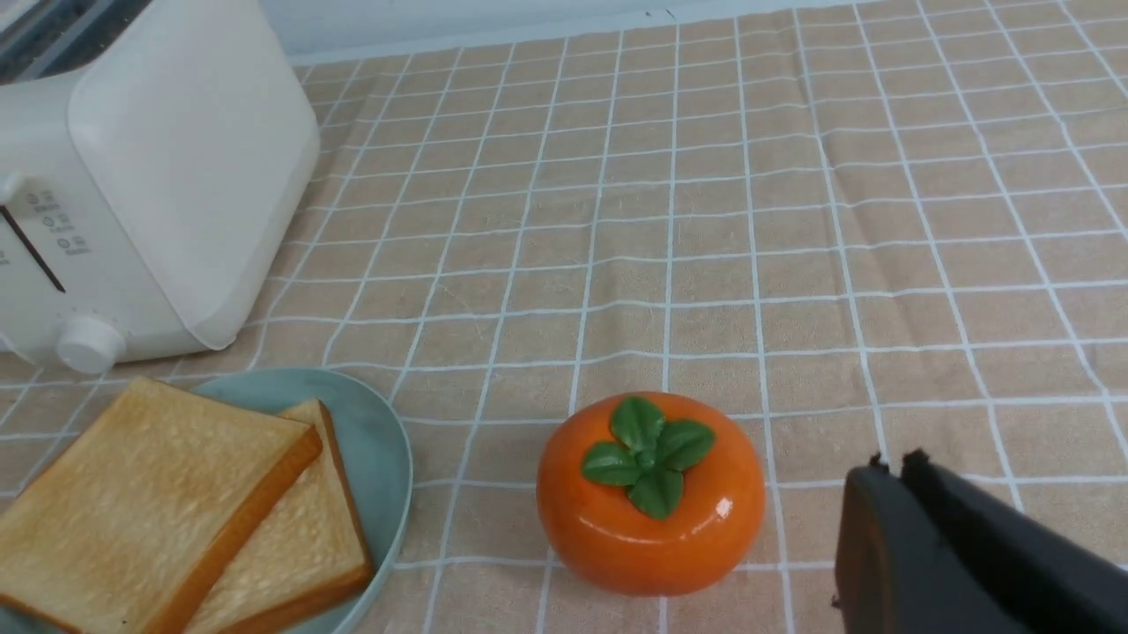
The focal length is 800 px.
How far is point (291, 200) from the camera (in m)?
0.531
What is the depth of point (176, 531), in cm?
34.1
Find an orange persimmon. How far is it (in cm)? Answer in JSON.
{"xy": [648, 474], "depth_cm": 30.1}
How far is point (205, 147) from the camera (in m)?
0.440
